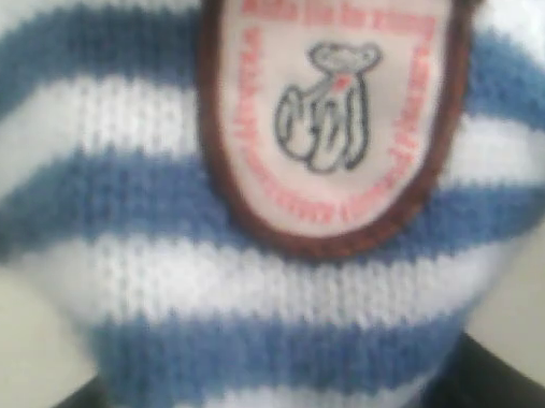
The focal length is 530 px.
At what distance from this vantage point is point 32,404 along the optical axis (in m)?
0.237

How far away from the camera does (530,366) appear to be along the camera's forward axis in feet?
0.724

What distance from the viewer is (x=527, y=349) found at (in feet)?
0.724

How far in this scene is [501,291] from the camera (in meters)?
0.220

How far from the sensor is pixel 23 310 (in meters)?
0.232

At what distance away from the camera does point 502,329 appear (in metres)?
0.221

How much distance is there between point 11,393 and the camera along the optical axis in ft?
0.774

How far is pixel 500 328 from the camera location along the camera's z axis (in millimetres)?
222
